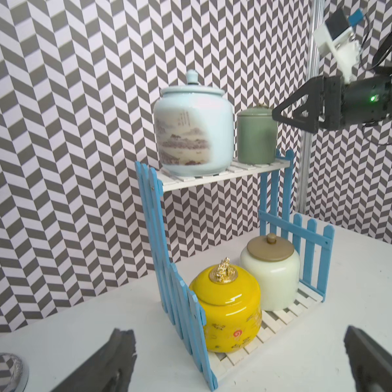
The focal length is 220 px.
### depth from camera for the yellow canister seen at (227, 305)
about 347 millimetres

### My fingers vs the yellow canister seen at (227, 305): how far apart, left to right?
2 millimetres left

